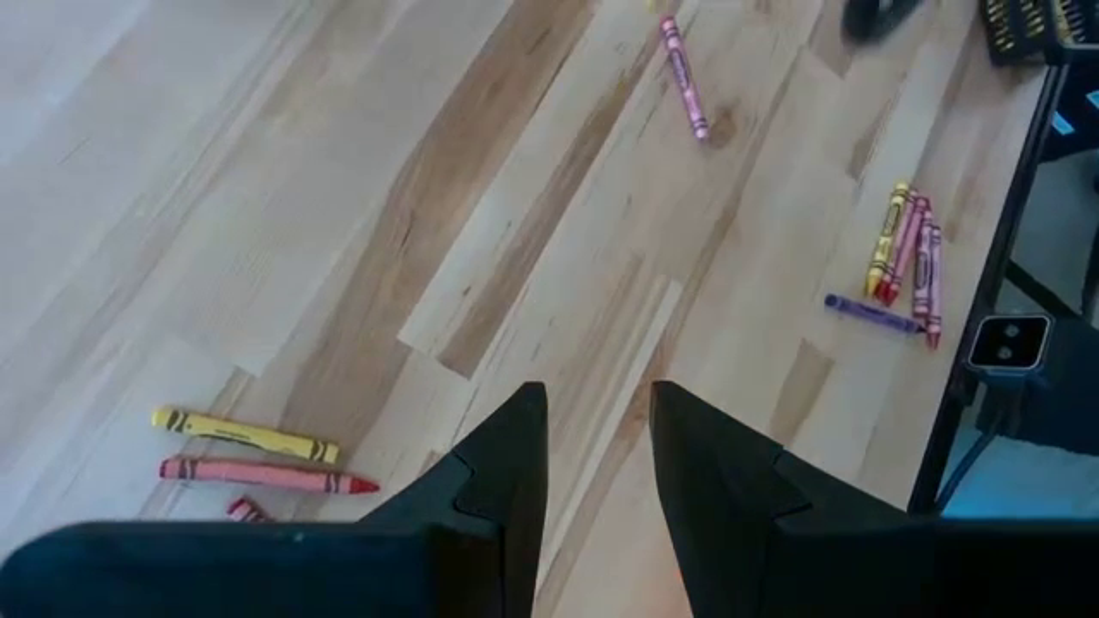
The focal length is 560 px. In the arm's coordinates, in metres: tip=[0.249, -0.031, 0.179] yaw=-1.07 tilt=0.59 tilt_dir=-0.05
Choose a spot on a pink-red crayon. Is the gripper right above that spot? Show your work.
Pink-red crayon: at (184, 469)
Spot straight below the gripper: (450, 401)
Offset right in the picture ≈ -0.117 m
Offset up in the picture ≈ -0.029 m
Picture right, in the arm's axes = (cos(yaw), sin(yaw)) = (cos(-1.07), sin(-1.07)) = (0.480, -0.877)
Picture up, in the arm's axes = (-sin(yaw), cos(yaw)) = (0.877, 0.480)
Move = offset right * picture right + offset up * picture up = -0.117 * (0.480, -0.877) + (-0.029) * (0.877, 0.480) = (-0.082, 0.089) m
Goal = tip + move = (0.249, -0.031) + (-0.082, 0.089) = (0.167, 0.058) m
Distance to move = sqrt((-0.082)^2 + 0.089^2) = 0.121 m
Lined up (within 0.02 m)? 0.121 >= 0.02, so no
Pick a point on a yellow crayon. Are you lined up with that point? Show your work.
Yellow crayon: at (181, 421)
Spot straight below the gripper: (450, 401)
Offset right in the picture ≈ -0.121 m
Offset up in the picture ≈ -0.009 m
Picture right, in the arm's axes = (cos(yaw), sin(yaw)) = (cos(-1.07), sin(-1.07)) = (0.480, -0.877)
Picture up, in the arm's axes = (-sin(yaw), cos(yaw)) = (0.877, 0.480)
Move = offset right * picture right + offset up * picture up = -0.121 * (0.480, -0.877) + (-0.009) * (0.877, 0.480) = (-0.066, 0.102) m
Goal = tip + move = (0.249, -0.031) + (-0.066, 0.102) = (0.183, 0.071) m
Distance to move = sqrt((-0.066)^2 + 0.102^2) = 0.121 m
Lined up (within 0.02 m)? 0.121 >= 0.02, so no
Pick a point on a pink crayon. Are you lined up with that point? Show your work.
Pink crayon: at (673, 42)
Spot straight below the gripper: (450, 401)
Offset right in the picture ≈ 0.133 m
Offset up in the picture ≈ 0.227 m
Picture right, in the arm's axes = (cos(yaw), sin(yaw)) = (cos(-1.07), sin(-1.07)) = (0.480, -0.877)
Picture up, in the arm's axes = (-sin(yaw), cos(yaw)) = (0.877, 0.480)
Move = offset right * picture right + offset up * picture up = 0.133 * (0.480, -0.877) + 0.227 * (0.877, 0.480) = (0.263, -0.008) m
Goal = tip + move = (0.249, -0.031) + (0.263, -0.008) = (0.512, -0.039) m
Distance to move = sqrt(0.263^2 + (-0.008)^2) = 0.263 m
Lined up (within 0.02 m)? 0.263 >= 0.02, so no
